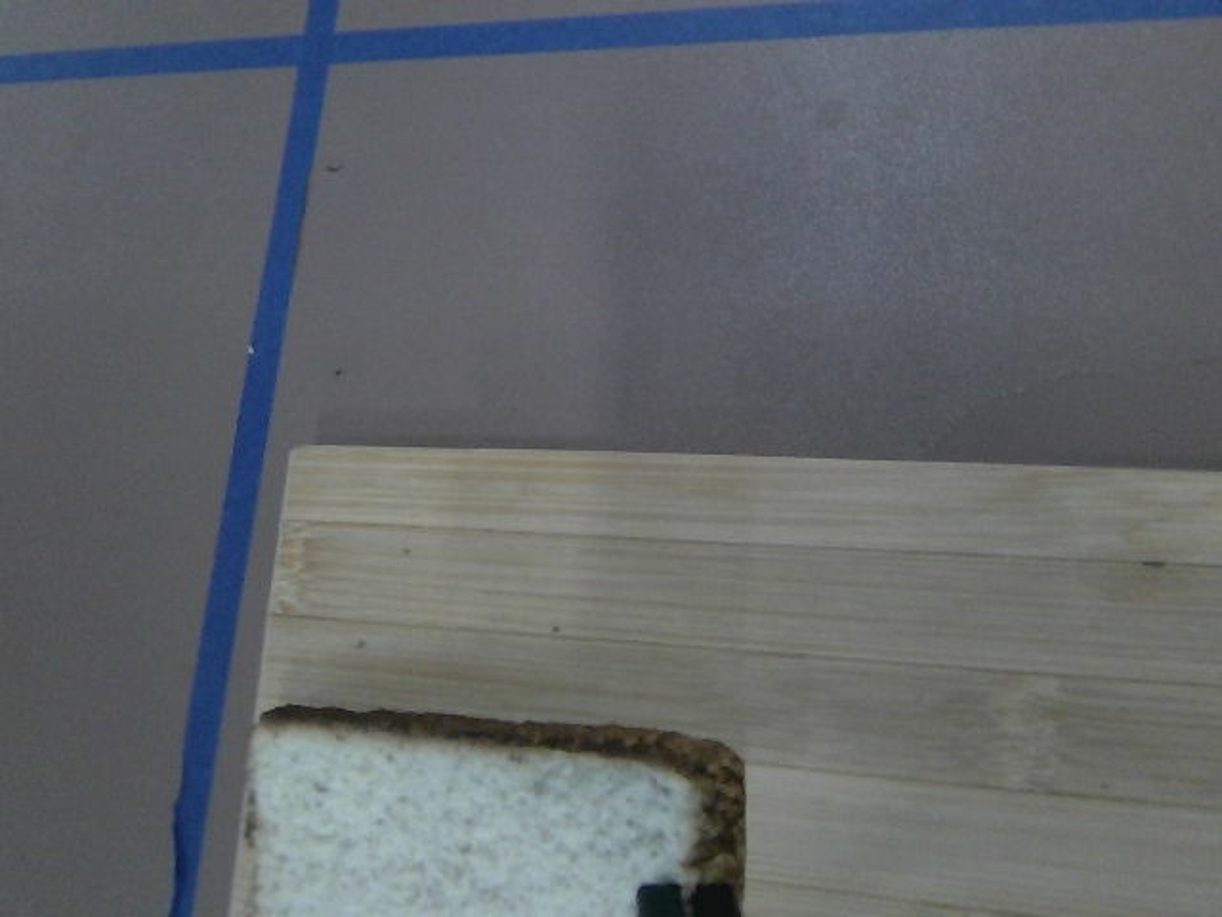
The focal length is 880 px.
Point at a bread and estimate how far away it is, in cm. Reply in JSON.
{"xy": [480, 820], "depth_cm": 15.2}
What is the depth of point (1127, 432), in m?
0.200
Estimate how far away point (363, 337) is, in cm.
24.3
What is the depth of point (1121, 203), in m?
0.210
